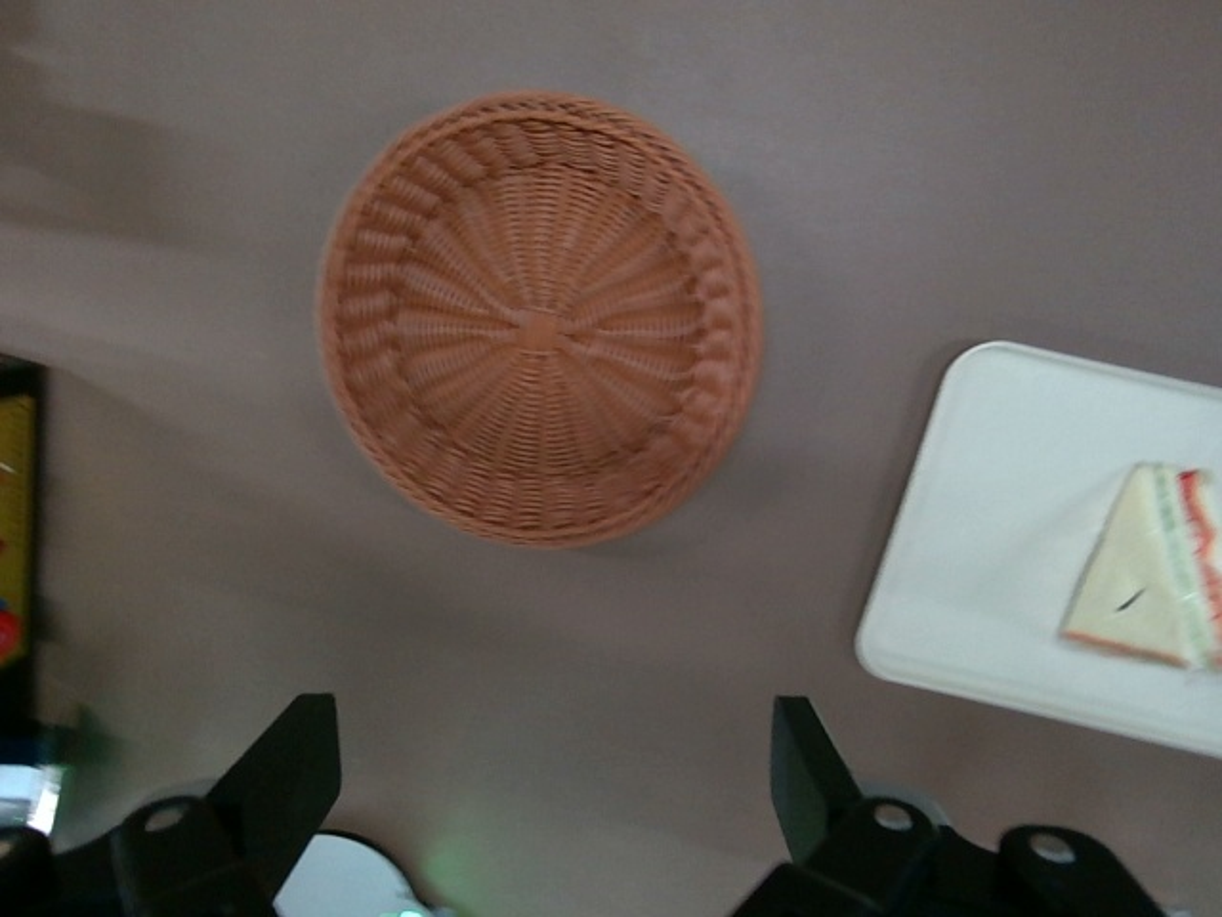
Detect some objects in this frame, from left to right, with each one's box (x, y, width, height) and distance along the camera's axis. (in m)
black yellow box: [0, 355, 44, 381]; 0.556 m
brown wicker basket: [319, 94, 441, 452]; 0.520 m
white tray: [857, 342, 365, 415]; 0.528 m

